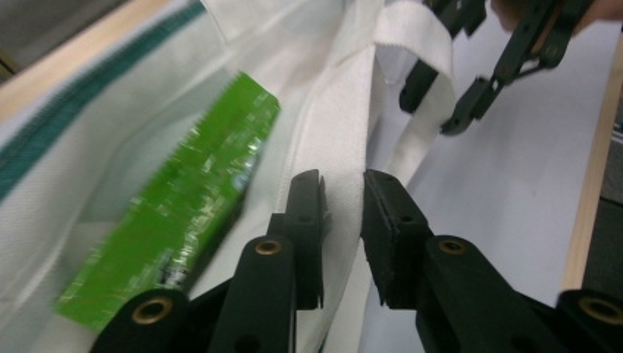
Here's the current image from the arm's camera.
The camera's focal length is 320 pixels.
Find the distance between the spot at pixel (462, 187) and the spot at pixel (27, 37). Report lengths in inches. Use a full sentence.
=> The spot at pixel (462, 187) and the spot at pixel (27, 37) sit about 68.1 inches from each other.
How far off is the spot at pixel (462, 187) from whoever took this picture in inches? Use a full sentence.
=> The spot at pixel (462, 187) is at a depth of 11.1 inches.
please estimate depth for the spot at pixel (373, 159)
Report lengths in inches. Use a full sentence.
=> Along the camera's viewing axis, the spot at pixel (373, 159) is 11.5 inches out.
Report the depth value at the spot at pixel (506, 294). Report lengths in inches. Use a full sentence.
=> The spot at pixel (506, 294) has a depth from the camera of 2.2 inches.
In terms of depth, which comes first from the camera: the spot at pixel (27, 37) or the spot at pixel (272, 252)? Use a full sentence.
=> Out of the spot at pixel (27, 37) and the spot at pixel (272, 252), closest to the camera is the spot at pixel (272, 252).
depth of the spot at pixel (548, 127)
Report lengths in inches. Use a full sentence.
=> The picture puts the spot at pixel (548, 127) at a depth of 12.4 inches.
